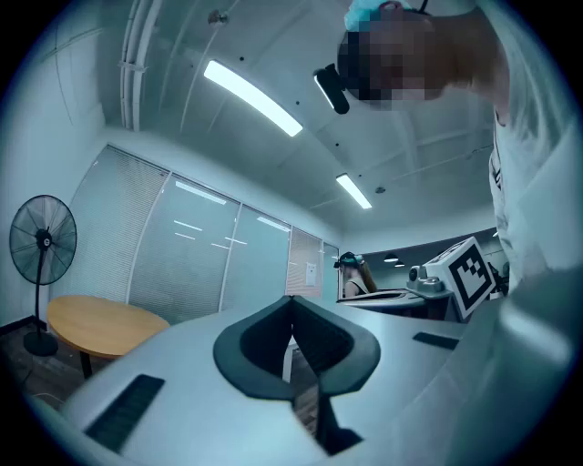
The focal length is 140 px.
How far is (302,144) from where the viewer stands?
7.273 ft

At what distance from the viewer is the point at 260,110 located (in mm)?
1130

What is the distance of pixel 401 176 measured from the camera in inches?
99.92

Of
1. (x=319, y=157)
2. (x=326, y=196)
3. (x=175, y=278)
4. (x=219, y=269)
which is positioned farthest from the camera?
(x=326, y=196)

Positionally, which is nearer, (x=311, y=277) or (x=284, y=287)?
(x=284, y=287)

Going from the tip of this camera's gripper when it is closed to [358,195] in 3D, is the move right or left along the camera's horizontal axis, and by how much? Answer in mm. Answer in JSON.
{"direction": "right", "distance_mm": 1176}

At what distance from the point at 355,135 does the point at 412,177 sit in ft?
6.199

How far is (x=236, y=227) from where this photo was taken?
187.4 cm

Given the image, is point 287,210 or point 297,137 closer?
point 297,137

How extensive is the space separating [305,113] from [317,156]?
2.640ft

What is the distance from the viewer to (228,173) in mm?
1912

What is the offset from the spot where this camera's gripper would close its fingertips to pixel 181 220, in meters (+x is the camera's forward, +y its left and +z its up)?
(1.265, 1.312, 0.184)

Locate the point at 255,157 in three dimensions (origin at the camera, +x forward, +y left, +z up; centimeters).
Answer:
(234.0, 67.7, 137.9)

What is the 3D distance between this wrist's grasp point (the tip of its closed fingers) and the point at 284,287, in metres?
2.314

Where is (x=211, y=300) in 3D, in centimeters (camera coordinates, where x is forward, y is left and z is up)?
(143.9, 97.7, -84.6)

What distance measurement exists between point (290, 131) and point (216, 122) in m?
1.532

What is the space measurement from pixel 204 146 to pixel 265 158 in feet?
3.825

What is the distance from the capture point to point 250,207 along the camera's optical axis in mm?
2077

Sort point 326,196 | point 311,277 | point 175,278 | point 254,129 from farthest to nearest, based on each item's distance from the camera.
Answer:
point 326,196
point 311,277
point 254,129
point 175,278

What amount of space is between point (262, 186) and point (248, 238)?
1.000 metres

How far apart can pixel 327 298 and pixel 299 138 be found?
342.2 cm

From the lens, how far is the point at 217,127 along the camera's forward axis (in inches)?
72.82

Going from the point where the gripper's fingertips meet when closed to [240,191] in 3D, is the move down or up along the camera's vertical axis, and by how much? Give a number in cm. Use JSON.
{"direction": "up", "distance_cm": 67.8}

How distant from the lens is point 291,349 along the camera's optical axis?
968 mm

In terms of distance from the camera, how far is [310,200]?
3.275 metres

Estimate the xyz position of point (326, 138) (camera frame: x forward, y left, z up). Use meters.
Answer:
(2.191, -0.630, 1.698)

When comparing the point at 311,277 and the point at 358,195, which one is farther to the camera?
the point at 311,277
